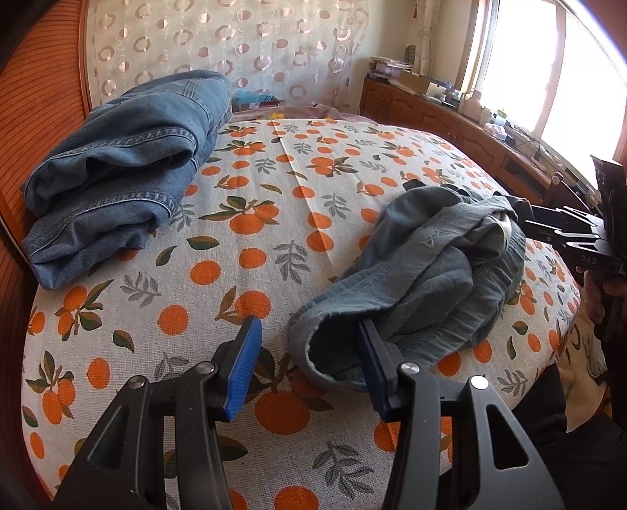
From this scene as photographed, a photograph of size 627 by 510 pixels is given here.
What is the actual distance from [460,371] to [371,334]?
0.088 meters

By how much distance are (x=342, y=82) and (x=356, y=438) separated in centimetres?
231.8

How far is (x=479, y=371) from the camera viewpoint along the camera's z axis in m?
0.123

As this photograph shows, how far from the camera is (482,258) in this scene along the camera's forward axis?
13.1 cm

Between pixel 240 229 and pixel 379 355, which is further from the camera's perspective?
pixel 240 229

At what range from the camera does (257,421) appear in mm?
100

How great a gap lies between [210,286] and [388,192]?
19.7cm

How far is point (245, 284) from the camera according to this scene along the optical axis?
15.0 centimetres

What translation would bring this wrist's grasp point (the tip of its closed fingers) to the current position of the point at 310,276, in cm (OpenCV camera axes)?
(0.2, -2.6, 2.9)

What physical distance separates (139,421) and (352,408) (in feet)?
0.328

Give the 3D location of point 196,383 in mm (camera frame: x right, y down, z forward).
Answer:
(-36, 39, 67)

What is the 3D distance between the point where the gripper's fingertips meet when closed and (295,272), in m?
0.042

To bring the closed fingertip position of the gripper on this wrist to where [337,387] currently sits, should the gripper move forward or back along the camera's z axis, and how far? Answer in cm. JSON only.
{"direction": "back", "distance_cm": 2.5}

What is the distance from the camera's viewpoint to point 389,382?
6.9cm

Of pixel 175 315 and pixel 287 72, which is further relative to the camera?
pixel 287 72

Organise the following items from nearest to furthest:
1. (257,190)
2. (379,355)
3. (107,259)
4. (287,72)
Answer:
(379,355)
(107,259)
(257,190)
(287,72)

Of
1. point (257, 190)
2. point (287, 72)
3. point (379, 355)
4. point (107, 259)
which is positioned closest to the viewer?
point (379, 355)

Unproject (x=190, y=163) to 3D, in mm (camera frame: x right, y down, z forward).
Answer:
(-108, -92, 191)

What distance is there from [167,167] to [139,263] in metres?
0.077

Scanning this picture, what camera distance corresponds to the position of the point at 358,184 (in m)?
0.240

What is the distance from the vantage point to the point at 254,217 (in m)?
0.191

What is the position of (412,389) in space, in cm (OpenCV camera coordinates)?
(3.3, 4.0, 6.5)

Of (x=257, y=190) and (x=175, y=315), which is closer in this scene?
(x=175, y=315)

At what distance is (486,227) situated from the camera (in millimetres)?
127

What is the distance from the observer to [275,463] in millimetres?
87

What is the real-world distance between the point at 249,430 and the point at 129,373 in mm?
77

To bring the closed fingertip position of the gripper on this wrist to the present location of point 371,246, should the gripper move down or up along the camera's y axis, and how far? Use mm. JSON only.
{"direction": "up", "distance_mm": 47}
